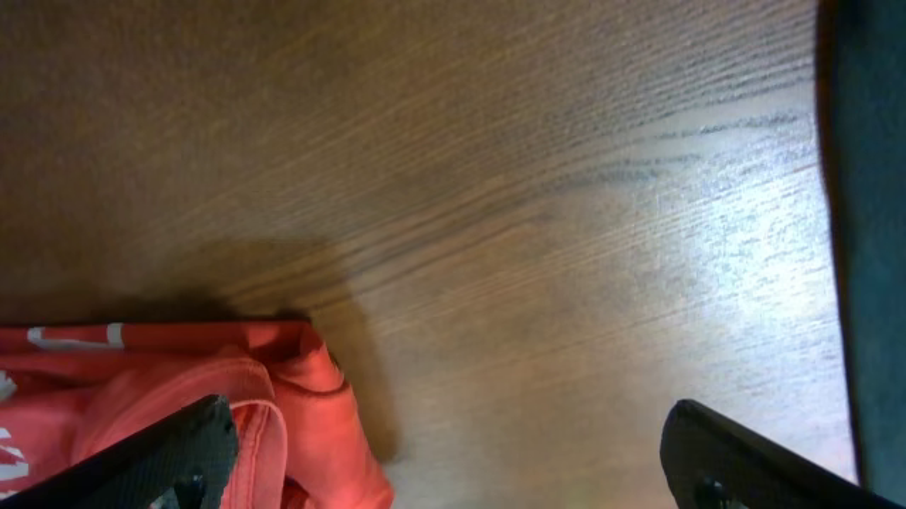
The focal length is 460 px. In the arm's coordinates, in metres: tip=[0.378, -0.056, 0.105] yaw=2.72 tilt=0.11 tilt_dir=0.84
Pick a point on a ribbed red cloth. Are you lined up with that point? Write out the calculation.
Ribbed red cloth: pixel (95, 379)
Spot straight below the gripper: (460, 197)
Error right in the image ≈ -0.180 m
Error up in the image ≈ -0.092 m
Image right, in the arm's axes = (cos(yaw), sin(yaw)) = (cos(2.72), sin(2.72)) = (-0.912, 0.409)
Image up, in the arm's axes = (-sin(yaw), cos(yaw)) = (-0.409, -0.912)
Move = error right · image right + error up · image up = -0.180 · (-0.912, 0.409) + (-0.092) · (-0.409, -0.912) = (0.202, 0.010) m
Target = tip + move = (0.378, -0.056) + (0.202, 0.010) = (0.580, -0.046) m
Length of the move = √(0.202² + 0.010²) = 0.202 m
Lined up (within 0.02 m)? 0.202 ≥ 0.02, so no
